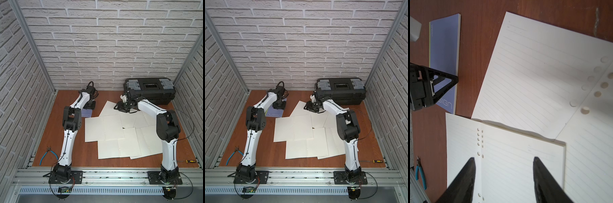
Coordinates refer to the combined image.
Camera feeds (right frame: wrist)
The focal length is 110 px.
the notebook located at (443, 52) depth estimate (centimetres): 28
the spot at (420, 101) observed depth (centimetres): 20
the spot at (490, 74) z distance from camera (centimetres): 20
distance camera to the spot at (479, 181) (centimetres): 24
